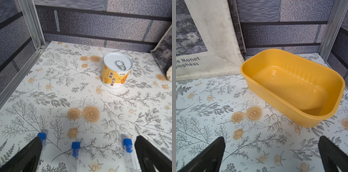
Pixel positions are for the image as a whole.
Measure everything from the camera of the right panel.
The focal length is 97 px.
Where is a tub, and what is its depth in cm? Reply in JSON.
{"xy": [280, 108], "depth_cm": 22.2}
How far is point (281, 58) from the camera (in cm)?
33.2
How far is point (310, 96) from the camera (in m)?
0.28
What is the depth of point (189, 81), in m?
0.31
